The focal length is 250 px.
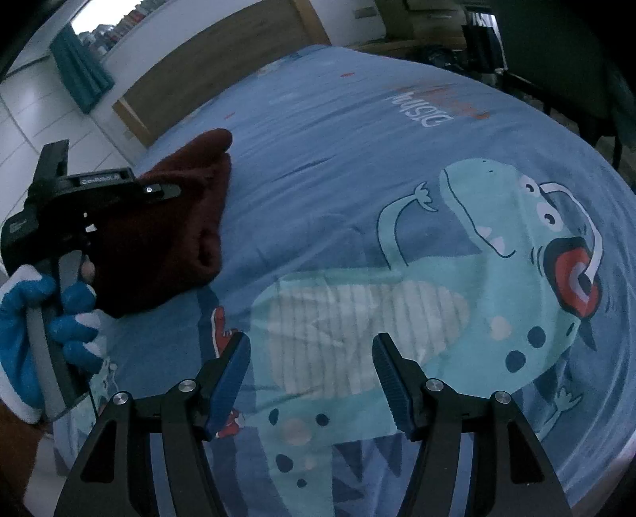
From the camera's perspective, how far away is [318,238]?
197mm

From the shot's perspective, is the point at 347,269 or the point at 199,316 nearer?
the point at 347,269

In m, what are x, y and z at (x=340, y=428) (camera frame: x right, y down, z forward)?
(0.016, 0.090, 0.124)

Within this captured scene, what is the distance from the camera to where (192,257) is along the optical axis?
0.697 ft

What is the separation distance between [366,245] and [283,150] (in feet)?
0.729

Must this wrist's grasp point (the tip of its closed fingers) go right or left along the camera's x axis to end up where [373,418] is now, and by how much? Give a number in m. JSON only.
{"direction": "right", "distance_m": 0.033}

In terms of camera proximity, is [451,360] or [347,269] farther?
[347,269]

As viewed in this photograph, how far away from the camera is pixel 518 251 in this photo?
126 millimetres

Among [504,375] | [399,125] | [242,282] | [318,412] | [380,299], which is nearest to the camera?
[504,375]

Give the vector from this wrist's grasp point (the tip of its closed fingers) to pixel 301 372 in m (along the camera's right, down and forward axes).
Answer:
(-0.010, 0.027, 0.022)

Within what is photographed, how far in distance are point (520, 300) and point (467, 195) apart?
9.5cm

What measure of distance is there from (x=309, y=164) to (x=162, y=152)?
3.049ft

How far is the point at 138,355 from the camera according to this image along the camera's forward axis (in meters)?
0.224

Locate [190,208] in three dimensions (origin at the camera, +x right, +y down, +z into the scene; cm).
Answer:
(-12.9, -6.9, 22.6)

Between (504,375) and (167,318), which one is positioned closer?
(504,375)

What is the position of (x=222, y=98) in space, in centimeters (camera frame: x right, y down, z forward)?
(-46.8, -90.5, 95.2)

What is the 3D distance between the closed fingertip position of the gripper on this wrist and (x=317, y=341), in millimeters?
29

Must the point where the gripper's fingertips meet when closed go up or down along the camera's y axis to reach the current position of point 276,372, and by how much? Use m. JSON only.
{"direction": "down", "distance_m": 0.030}

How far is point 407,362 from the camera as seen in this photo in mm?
85

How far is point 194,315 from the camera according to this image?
0.212 metres

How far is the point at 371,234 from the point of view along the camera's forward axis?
0.178 meters

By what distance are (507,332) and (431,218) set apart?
0.322 feet

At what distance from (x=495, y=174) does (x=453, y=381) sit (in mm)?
178

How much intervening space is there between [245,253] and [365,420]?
0.563ft

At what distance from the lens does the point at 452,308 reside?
133 mm

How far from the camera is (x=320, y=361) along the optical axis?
15.1cm

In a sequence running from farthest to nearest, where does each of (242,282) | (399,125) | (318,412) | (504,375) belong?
(399,125), (242,282), (318,412), (504,375)
